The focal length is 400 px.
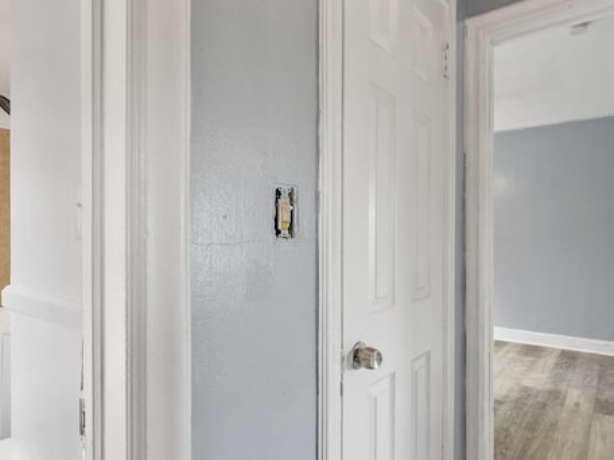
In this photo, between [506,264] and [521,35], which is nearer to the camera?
[521,35]

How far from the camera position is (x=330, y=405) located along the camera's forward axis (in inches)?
34.1

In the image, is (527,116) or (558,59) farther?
(527,116)

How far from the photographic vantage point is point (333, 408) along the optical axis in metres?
0.87

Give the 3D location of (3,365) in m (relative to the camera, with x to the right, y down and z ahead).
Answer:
(-1.27, 0.58, 1.85)

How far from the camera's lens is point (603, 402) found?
2628 millimetres

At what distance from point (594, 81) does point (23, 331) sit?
3787mm

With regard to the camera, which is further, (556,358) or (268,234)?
(556,358)

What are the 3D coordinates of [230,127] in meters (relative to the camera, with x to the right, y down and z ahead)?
(-0.12, -0.17, 0.70)

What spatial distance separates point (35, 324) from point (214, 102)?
2.58 feet

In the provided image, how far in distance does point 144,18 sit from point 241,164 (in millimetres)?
244

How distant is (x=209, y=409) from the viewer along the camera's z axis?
2.14 ft

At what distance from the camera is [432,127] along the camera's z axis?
134 centimetres

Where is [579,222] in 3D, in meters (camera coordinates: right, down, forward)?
(2.85, -0.08, 3.86)

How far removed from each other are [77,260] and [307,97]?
0.59 metres

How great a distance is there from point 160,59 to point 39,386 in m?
0.89

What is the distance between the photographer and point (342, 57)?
3.05 ft

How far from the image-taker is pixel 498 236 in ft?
14.5

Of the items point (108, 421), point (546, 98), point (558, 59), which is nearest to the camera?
point (108, 421)

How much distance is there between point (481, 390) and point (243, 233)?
133 cm

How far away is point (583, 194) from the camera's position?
382cm

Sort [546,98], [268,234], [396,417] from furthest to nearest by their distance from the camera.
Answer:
[546,98]
[396,417]
[268,234]

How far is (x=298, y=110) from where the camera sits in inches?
32.5
